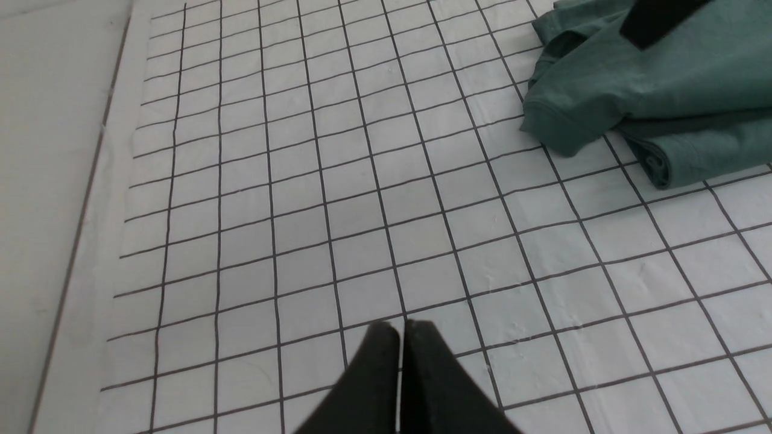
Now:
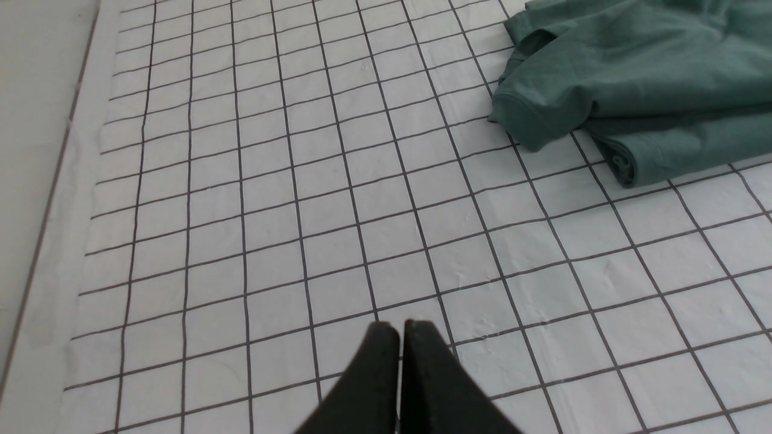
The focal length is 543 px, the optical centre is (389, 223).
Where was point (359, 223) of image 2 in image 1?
[388, 225]
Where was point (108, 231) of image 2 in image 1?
[141, 234]
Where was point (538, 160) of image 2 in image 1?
[569, 161]
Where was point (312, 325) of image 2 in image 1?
[342, 328]
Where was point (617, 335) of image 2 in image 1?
[653, 340]
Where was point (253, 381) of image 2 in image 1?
[284, 383]
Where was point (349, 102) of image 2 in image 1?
[376, 105]
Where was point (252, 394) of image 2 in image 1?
[283, 396]
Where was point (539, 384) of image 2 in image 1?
[572, 390]
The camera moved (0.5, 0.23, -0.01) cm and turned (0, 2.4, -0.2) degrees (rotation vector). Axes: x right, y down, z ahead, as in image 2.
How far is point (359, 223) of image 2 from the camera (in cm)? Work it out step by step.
Match in image 1: (388, 225)
Lens distortion: small
With the camera's turn undone = (388, 225) rotated by (0, -2.4, 0.2) degrees = (365, 225)
Disparity in x = 365 - 359 = 6 px, too small to triangulate
Estimated depth ~ 43.7 cm
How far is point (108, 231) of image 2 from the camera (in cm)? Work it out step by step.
Match in image 1: (141, 234)
Lens distortion: small
With the camera's turn undone = (141, 234) rotated by (0, -2.4, 0.2) degrees = (113, 233)
Disparity in x = 113 - 108 = 5 px, too small to triangulate
Estimated depth ~ 47.8 cm
